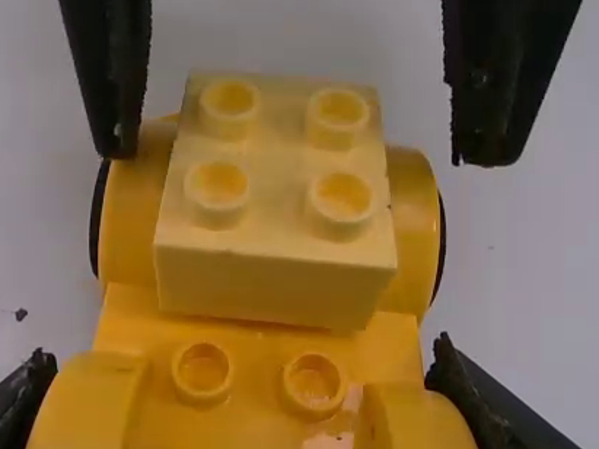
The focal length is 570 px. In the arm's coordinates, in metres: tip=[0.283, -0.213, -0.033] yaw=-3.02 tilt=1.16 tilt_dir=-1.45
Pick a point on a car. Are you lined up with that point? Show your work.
Car: pixel (295, 385)
Going straight down, the gripper lands at: (229, 387)
Offset right in the image: about 0.010 m
Offset up in the image: about -0.003 m
Image right, in the arm's axes = (cos(yaw), sin(yaw)) = (cos(-3.02), sin(-3.02)) = (-0.993, -0.121)
Image up, in the arm's axes = (-sin(yaw), cos(yaw)) = (0.121, -0.993)
Move = offset right * image right + offset up * image up = 0.010 * (-0.993, -0.121) + (-0.003) * (0.121, -0.993) = (-0.010, 0.002) m
Goal = tip + move = (0.283, -0.213) + (-0.010, 0.002) = (0.273, -0.211) m
Length of the move = sqrt((-0.010)^2 + 0.002^2) = 0.010 m
Lined up (within 0.02 m)? 0.010 < 0.02, so yes
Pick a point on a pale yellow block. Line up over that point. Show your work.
Pale yellow block: pixel (276, 220)
Going straight down, the gripper lands at: (229, 387)
Offset right in the image: about 0.006 m
Offset up in the image: about 0.011 m
Image right, in the arm's axes = (cos(yaw), sin(yaw)) = (cos(-3.02), sin(-3.02)) = (-0.993, -0.121)
Image up, in the arm's axes = (-sin(yaw), cos(yaw)) = (0.121, -0.993)
Move = offset right * image right + offset up * image up = 0.006 * (-0.993, -0.121) + 0.011 * (0.121, -0.993) = (-0.005, -0.012) m
Goal = tip + move = (0.283, -0.213) + (-0.005, -0.012) = (0.278, -0.225) m
Length of the move = sqrt((-0.005)^2 + (-0.012)^2) = 0.013 m
Already lined up (within 0.02 m)? 0.013 < 0.02, so yes
